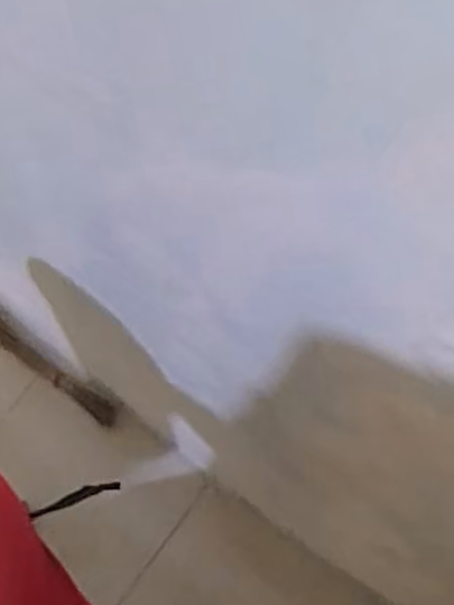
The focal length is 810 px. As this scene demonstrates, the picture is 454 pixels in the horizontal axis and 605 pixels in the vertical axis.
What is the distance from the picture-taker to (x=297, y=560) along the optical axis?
1.975 m

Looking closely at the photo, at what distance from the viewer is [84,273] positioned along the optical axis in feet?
3.503

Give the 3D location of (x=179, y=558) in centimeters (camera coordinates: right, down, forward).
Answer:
(-12.1, 66.4, 204.4)

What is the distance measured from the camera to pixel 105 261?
98.1cm

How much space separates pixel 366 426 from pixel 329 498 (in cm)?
27.9

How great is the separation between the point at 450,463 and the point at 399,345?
17.8 centimetres

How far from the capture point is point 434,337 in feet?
2.148

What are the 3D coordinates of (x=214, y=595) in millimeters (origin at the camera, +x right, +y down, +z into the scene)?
(-30, 759, 2039)

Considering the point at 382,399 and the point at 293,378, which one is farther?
the point at 293,378

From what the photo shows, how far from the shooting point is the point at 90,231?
0.937 m

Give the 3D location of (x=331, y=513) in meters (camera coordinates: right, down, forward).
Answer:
(0.149, 0.302, 1.146)

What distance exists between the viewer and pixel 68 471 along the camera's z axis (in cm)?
149.6

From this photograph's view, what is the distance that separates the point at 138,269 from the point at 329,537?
0.543 meters

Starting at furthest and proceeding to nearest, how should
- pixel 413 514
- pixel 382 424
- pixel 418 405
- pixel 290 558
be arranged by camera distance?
pixel 290 558 → pixel 413 514 → pixel 382 424 → pixel 418 405

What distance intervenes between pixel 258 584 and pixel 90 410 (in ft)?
2.615

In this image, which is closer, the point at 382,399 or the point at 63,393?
the point at 382,399

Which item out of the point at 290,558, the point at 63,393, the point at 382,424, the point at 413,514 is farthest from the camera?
the point at 290,558

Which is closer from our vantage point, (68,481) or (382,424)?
(382,424)

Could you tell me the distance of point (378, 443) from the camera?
0.883m

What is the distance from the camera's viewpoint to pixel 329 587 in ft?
6.384

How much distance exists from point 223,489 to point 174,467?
10.1 centimetres

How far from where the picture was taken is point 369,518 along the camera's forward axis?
1.060 meters

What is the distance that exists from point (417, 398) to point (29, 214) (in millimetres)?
551
